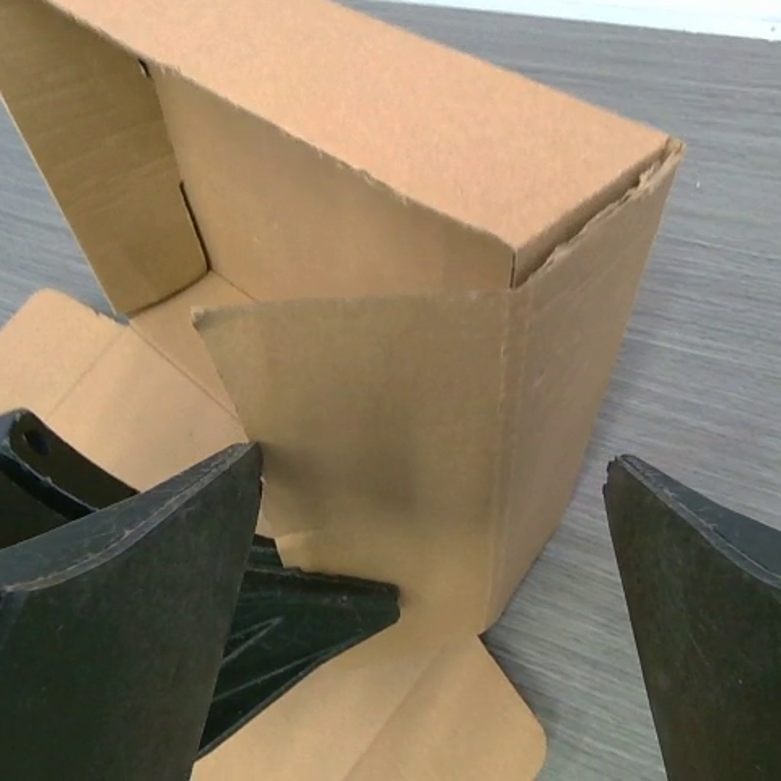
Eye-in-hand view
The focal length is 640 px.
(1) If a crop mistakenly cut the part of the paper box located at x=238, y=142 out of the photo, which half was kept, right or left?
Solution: right
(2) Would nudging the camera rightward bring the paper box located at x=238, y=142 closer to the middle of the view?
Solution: no
